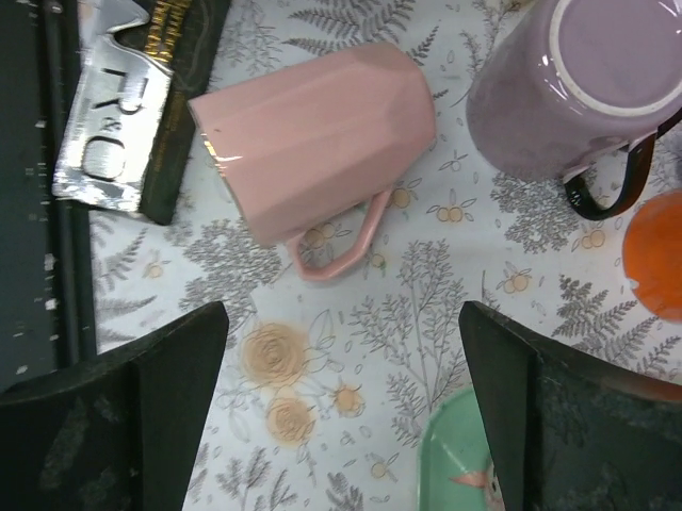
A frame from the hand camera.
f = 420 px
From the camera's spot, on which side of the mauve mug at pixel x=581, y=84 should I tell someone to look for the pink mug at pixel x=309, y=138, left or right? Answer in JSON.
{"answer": "left"}
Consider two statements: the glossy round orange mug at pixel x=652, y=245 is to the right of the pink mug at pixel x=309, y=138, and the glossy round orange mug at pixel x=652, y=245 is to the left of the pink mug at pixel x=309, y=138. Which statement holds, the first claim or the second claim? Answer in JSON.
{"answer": "the first claim"}
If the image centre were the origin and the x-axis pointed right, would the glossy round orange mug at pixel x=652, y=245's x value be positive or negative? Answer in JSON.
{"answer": "positive"}
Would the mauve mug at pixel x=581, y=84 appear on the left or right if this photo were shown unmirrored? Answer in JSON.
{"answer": "right"}
